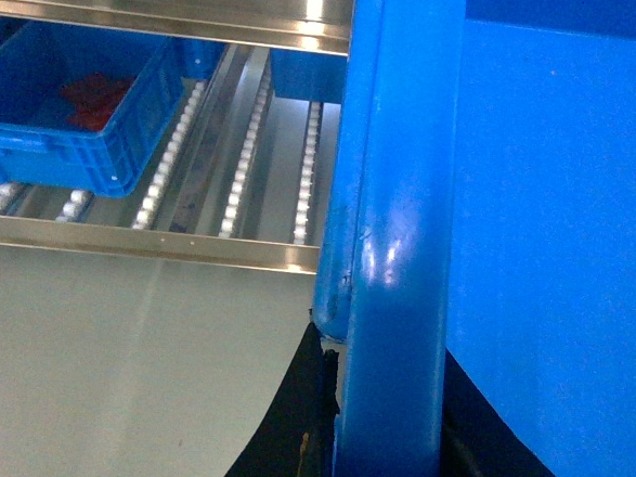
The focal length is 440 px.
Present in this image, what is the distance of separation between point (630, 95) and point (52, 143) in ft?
2.79

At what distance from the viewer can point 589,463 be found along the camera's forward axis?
0.676 ft

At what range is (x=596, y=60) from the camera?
0.836 ft

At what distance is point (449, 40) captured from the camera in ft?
0.25

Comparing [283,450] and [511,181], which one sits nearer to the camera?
[283,450]

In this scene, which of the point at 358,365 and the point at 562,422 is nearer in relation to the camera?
the point at 358,365

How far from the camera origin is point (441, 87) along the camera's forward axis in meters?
0.07

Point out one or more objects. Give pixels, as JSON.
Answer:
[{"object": "smaller blue plastic bin", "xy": [70, 117]}]

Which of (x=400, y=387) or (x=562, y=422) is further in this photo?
(x=562, y=422)

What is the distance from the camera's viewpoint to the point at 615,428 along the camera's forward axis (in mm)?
210

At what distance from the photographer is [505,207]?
0.24 metres

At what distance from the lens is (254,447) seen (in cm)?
6.5

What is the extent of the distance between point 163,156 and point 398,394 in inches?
37.92

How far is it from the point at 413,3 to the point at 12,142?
2.979 feet

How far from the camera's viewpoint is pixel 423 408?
0.209 ft

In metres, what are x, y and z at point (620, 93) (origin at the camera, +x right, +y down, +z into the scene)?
(0.179, -0.086, 0.252)

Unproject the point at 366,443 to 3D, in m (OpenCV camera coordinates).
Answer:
(0.007, 0.031, 0.064)

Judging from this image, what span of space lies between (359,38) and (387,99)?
14mm
